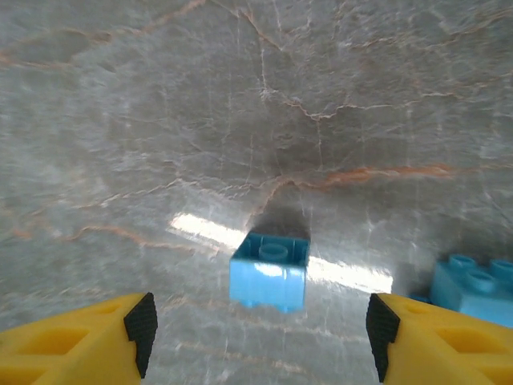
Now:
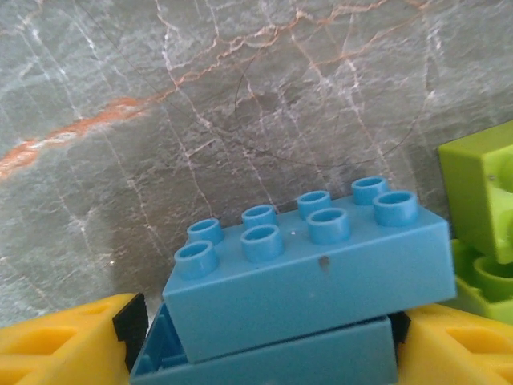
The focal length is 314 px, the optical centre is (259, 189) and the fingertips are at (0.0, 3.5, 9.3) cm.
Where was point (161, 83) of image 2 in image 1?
[471, 164]
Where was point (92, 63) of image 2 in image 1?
[433, 138]
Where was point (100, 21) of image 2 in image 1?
[452, 117]
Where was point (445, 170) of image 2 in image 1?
out of view
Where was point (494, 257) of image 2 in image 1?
out of view
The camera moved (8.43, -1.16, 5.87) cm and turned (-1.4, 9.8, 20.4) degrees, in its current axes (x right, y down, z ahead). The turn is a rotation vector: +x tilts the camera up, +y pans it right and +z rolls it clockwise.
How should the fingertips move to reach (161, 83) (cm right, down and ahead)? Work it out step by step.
In image 1: (471, 164)
Lens distortion: small
Corrected for the turn = (471, 164) rotated by (1.4, -9.8, -20.4) degrees = (381, 101)
Disparity in x = 381 - 161 = 220 px
Pixels from centre = 381 - 259 = 122 px
Depth = (focal length × move right - pixels from centre × move ahead) / disparity = (314 × 8.43 - 122 × 5.87) / 220 = (2647.02 - 716.14) / 220 = 1930.88 / 220 = 8.8 cm
Right of the camera = (x - centre x) × depth / focal length = (161 - 259) × 8.8 / 314 = -2.7 cm
Down from the camera = (y - centre y) × depth / focal length = (83 - 189) × 8.8 / 314 = -3.0 cm
From the fingertips = (right, down, depth) - fingertips = (-2.7, -3.0, 8.8) - (0.0, 3.5, 9.3) = (-2.7, -6.5, -0.5) cm
Between the fingers? no
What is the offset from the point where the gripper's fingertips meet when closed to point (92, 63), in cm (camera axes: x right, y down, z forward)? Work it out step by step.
In image 1: (433, 138)
Lens distortion: small
Corrected for the turn = (433, 138) rotated by (1.4, -9.8, -20.4) degrees = (343, 89)
Disparity in x = 343 - 92 = 251 px
Pixels from centre = 343 - 259 = 84 px
Depth = (focal length × move right - pixels from centre × move ahead) / disparity = (314 × 8.43 - 84 × 5.87) / 251 = (2647.02 - 493.08) / 251 = 2153.94 / 251 = 8.6 cm
Right of the camera = (x - centre x) × depth / focal length = (92 - 259) × 8.6 / 314 = -4.6 cm
Down from the camera = (y - centre y) × depth / focal length = (63 - 189) × 8.6 / 314 = -3.5 cm
From the fingertips = (right, down, depth) - fingertips = (-4.6, -3.5, 8.6) - (0.0, 3.5, 9.3) = (-4.6, -7.0, -0.7) cm
Between the fingers? no
